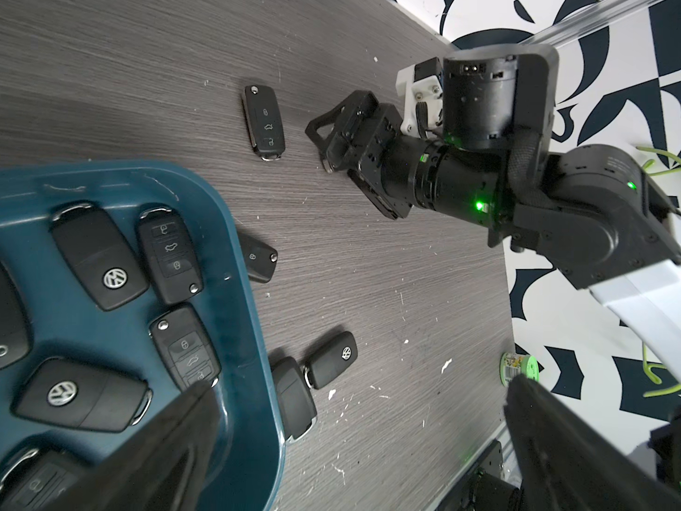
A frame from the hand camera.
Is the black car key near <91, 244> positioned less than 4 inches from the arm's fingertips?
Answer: No
